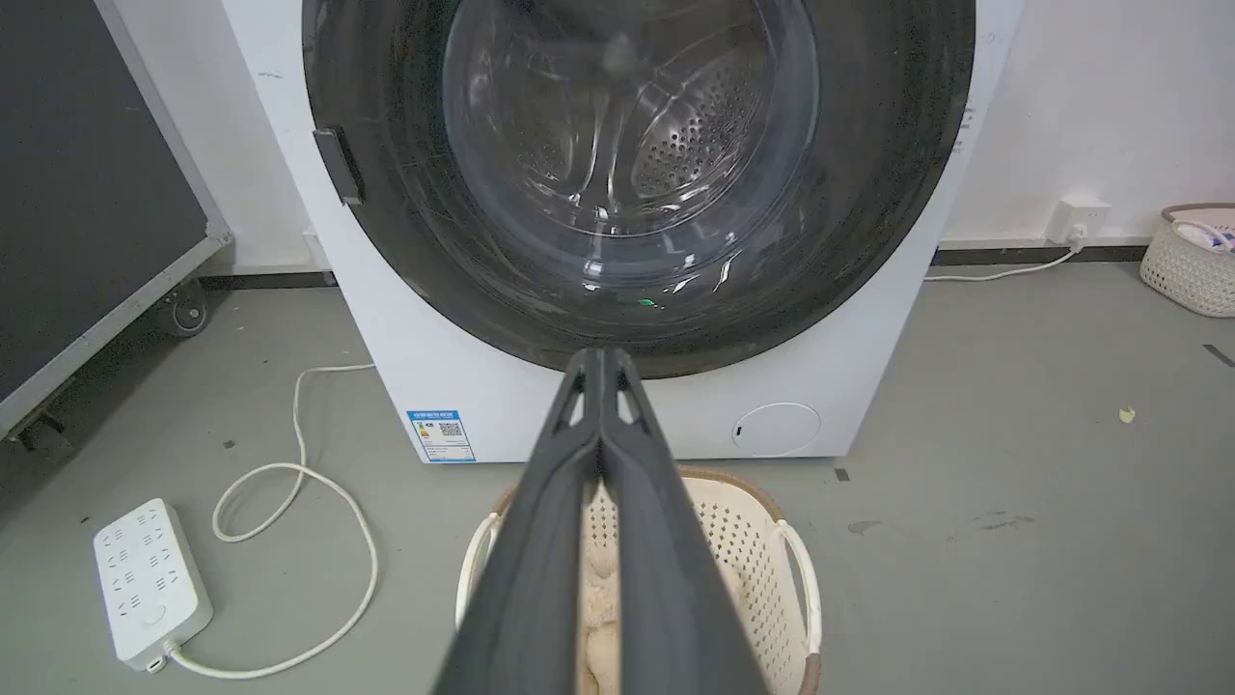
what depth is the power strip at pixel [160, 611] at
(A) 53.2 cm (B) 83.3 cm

(A) 53.2 cm

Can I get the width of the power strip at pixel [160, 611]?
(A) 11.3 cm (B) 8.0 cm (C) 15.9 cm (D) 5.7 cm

(A) 11.3 cm

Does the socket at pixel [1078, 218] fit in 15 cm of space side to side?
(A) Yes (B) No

(A) Yes

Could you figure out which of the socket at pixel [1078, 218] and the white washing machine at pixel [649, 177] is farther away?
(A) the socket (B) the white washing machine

(A) the socket

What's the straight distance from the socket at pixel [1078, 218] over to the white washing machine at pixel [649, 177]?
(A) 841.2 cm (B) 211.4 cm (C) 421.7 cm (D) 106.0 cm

(D) 106.0 cm

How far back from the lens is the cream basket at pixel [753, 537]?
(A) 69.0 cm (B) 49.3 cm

(B) 49.3 cm

